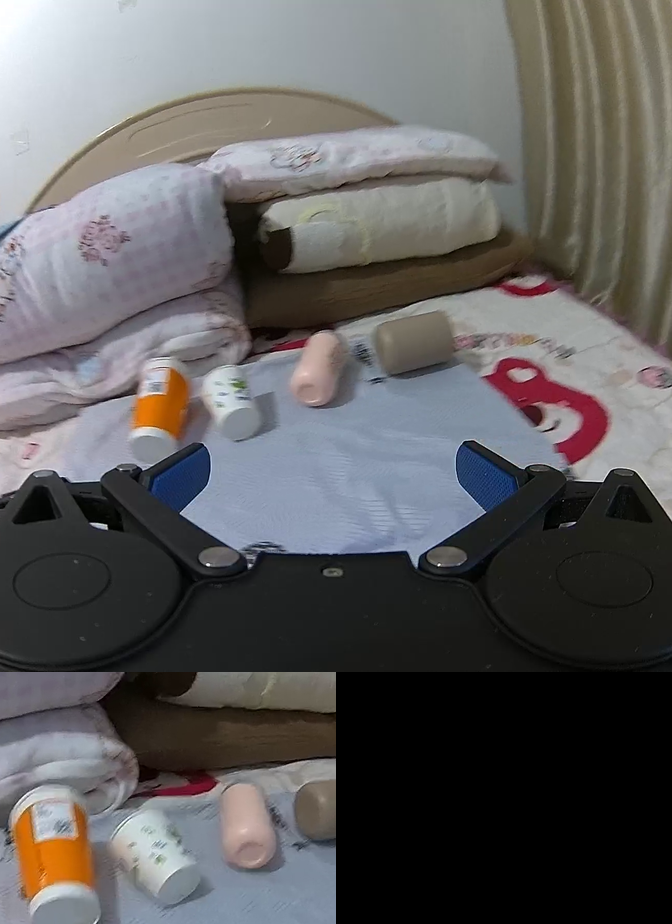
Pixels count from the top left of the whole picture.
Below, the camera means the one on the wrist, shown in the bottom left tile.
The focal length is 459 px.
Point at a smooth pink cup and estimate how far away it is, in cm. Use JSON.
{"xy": [246, 824], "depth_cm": 49.1}
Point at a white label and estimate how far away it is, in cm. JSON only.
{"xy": [53, 821], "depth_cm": 42.8}
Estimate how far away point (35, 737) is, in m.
0.52
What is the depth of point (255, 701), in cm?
70.1
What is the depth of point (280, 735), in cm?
74.5
